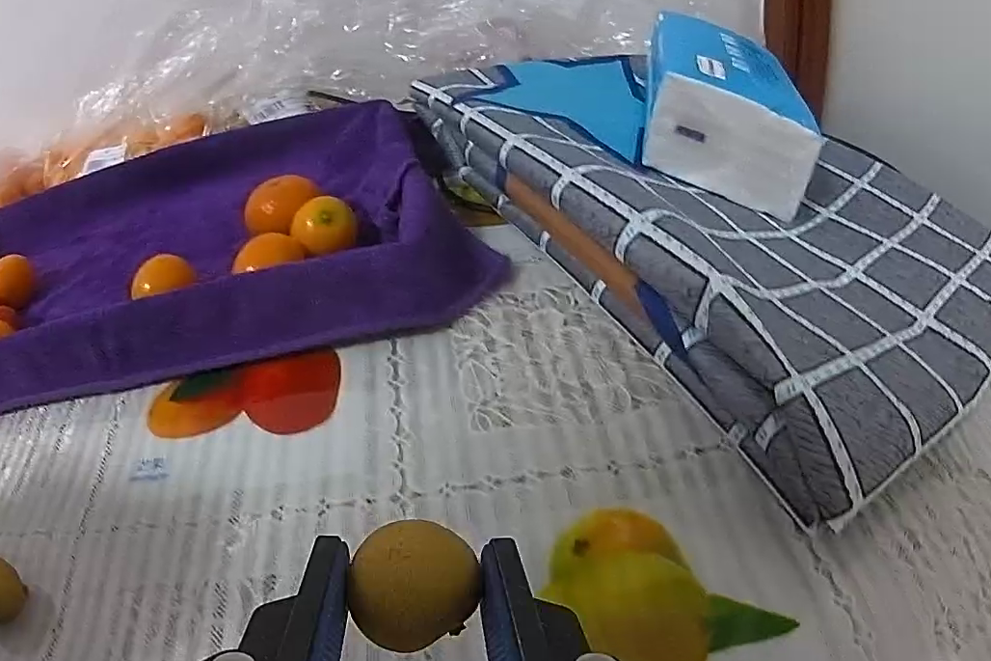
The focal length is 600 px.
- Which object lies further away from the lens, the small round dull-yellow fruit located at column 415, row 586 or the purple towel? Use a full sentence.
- Of the pair the small round dull-yellow fruit located at column 415, row 586 and the purple towel, the one farther out is the purple towel.
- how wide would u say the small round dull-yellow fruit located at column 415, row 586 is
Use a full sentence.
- A grasp on the small round dull-yellow fruit located at column 415, row 586 requires a jaw opening of about 1.0 inches.
